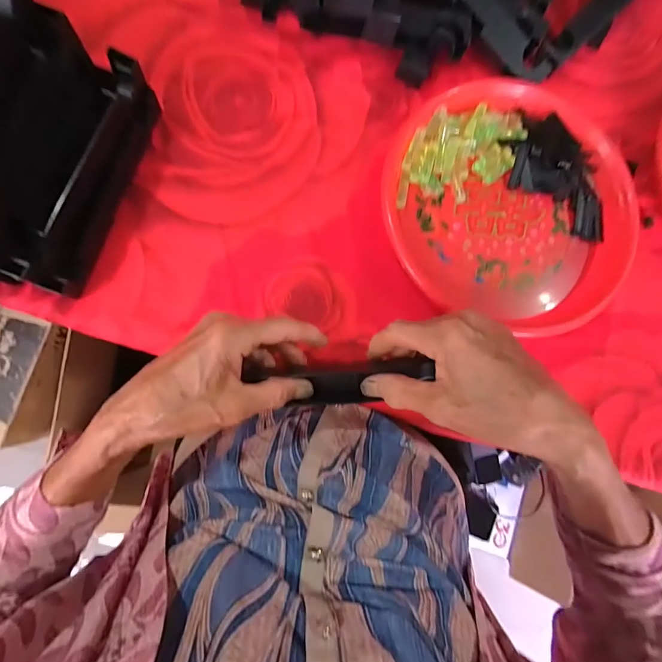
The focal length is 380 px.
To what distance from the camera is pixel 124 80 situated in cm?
31.6

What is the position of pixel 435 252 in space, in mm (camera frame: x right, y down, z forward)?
(102, -77, 374)

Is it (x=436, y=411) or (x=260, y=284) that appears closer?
(x=436, y=411)

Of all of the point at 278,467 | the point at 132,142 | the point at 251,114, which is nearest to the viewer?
the point at 278,467

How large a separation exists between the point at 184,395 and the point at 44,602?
166 millimetres

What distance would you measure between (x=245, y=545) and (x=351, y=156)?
35.5cm

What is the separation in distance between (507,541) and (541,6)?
85.4 centimetres

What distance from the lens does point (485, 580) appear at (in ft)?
2.630

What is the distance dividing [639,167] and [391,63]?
0.960ft

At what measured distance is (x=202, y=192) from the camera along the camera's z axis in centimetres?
36.6

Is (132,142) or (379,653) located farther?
(132,142)

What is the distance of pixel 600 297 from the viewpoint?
361 millimetres

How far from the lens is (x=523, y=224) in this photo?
1.269ft

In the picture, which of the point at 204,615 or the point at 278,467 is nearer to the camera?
the point at 204,615

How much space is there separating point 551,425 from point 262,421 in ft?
0.791

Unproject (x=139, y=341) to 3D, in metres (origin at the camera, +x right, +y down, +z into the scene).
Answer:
(-0.174, 0.010, 0.348)

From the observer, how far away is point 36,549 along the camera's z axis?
0.257 meters

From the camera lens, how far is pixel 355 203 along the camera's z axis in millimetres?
374

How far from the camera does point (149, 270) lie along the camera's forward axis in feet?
1.152

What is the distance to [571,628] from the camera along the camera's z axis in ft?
0.999

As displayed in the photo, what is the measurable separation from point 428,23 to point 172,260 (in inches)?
12.75

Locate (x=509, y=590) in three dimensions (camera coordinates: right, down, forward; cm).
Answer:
(35.8, 52.2, 76.8)

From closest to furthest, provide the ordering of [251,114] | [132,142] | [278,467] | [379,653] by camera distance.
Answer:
[379,653]
[278,467]
[132,142]
[251,114]
